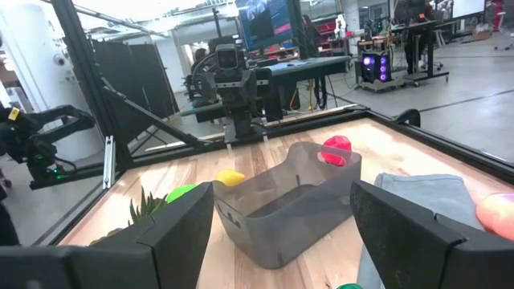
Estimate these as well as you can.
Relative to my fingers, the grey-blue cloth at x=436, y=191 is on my right.
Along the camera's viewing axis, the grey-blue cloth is 14.2 inches out.
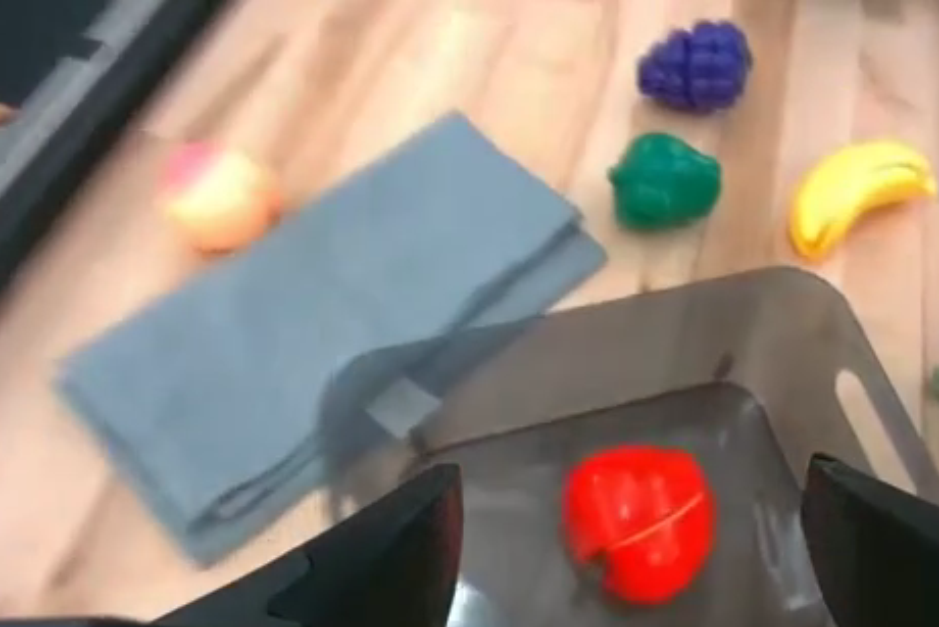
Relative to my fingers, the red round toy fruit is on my right.
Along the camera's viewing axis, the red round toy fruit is 9.3 inches out.
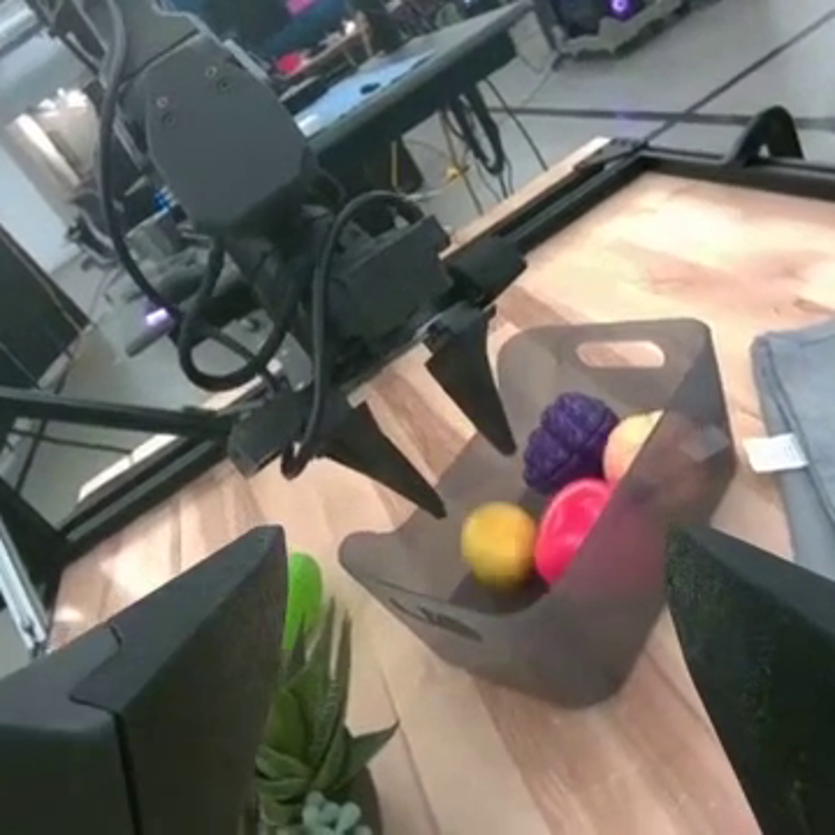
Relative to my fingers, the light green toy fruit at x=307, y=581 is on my left.
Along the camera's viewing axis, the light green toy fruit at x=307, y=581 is 18.7 inches out.
